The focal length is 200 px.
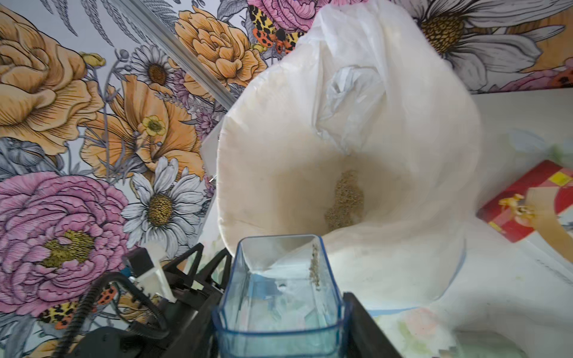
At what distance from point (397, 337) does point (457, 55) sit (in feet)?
1.55

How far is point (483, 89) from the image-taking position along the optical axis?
393 mm

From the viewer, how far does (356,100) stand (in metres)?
0.27

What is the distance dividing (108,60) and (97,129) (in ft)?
0.53

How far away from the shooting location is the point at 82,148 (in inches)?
19.02

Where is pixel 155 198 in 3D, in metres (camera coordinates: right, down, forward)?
(-0.391, 0.032, 0.626)

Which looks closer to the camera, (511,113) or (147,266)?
(147,266)

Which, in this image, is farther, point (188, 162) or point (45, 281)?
point (188, 162)

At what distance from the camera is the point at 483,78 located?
1.232 feet

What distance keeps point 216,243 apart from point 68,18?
2.012ft

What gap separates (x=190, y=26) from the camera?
51.4cm

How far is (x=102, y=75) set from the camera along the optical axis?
1.607 ft

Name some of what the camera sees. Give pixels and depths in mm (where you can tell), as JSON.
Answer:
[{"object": "bag", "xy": [263, 186], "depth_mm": 311}, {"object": "tray", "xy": [278, 279]}]

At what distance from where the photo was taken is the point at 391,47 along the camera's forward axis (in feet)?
0.62

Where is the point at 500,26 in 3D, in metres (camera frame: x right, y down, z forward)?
(0.328, -0.224, 0.300)

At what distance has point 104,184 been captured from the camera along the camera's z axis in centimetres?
52.4

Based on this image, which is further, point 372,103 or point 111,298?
point 111,298

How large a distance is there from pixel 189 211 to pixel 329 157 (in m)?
0.55
